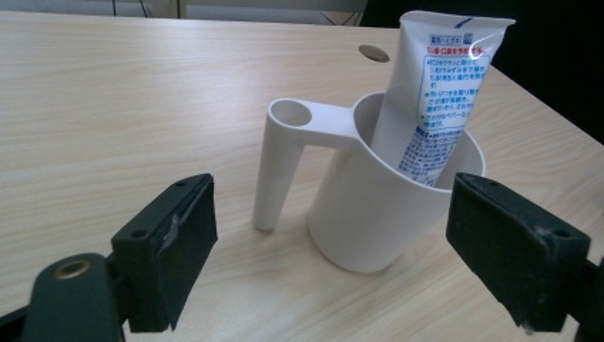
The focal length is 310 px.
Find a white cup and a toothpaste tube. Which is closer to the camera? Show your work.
White cup: pixel (376, 210), depth: about 15.8 cm
Toothpaste tube: pixel (449, 43), depth: about 13.6 cm
Depths: 13.6 < 15.8
Answer: toothpaste tube
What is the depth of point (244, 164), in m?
0.250
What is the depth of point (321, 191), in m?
0.197
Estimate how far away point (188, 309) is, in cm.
17.0
